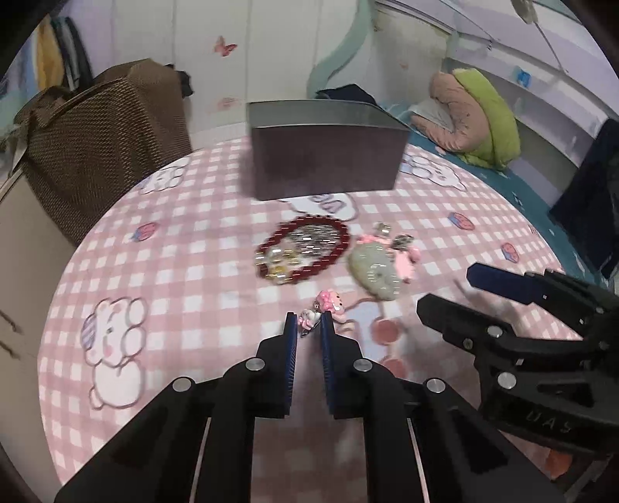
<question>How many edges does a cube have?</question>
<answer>Twelve edges</answer>
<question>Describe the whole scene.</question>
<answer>A black gripper reaches over a round table with a checked cloth printed with cartoon animals. Small trinkets, including a dark red beaded loop and a pale green piece, lie in the middle, with a dark open box behind them. A chair with a brown cover stands at the left, and pink and green cushions or cloths are in the background at the right.</answer>
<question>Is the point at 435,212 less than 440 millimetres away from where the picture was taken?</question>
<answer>yes</answer>
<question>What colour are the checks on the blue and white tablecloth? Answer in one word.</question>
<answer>Pink</answer>
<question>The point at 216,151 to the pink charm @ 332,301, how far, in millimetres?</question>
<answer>approximately 249 millimetres</answer>
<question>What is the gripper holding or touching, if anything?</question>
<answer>The tips of its fingers are at a small pink and silvery trinket, which it seems to be holding or about to grip.</answer>
